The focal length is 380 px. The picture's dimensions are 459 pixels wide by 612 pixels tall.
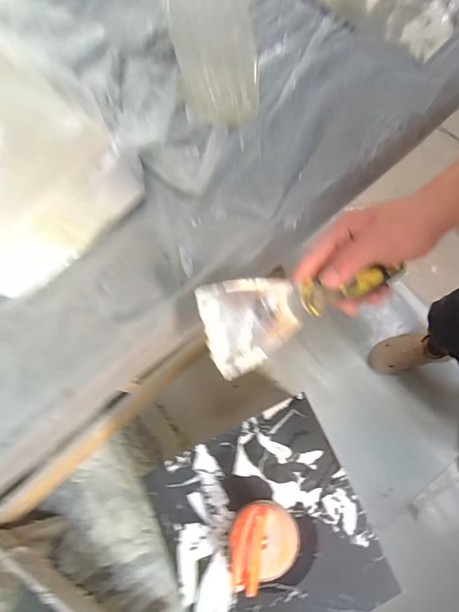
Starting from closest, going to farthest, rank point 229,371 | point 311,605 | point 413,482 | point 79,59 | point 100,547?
point 229,371 → point 79,59 → point 311,605 → point 413,482 → point 100,547

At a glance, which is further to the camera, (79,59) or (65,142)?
(79,59)

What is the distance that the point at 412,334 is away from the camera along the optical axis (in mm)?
1132

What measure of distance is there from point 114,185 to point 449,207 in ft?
0.999

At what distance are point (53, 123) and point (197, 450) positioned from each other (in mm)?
558

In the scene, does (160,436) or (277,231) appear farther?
(160,436)

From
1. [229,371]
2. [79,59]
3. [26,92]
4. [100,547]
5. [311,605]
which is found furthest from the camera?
[100,547]

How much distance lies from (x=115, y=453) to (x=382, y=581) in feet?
2.918

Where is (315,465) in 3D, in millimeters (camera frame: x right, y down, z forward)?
(161, 283, 661)

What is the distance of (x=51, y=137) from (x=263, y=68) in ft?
0.835

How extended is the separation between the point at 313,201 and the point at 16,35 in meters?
0.346

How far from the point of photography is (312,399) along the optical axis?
1.208 meters

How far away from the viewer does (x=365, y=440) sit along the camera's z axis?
114.5 centimetres

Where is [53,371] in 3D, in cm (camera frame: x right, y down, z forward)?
(-15.3, 6.0, 38.2)

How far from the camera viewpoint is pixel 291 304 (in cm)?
32.5

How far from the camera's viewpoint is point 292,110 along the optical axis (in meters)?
0.421

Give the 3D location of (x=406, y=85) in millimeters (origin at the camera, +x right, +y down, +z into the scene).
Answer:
(200, -244, 398)

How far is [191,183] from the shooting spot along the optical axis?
39.1 centimetres

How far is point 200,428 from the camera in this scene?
4.126 feet

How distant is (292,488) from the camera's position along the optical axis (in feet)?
2.156

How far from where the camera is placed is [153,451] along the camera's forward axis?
1249 millimetres

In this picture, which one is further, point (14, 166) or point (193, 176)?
point (193, 176)

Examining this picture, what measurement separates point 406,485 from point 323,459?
0.597 meters
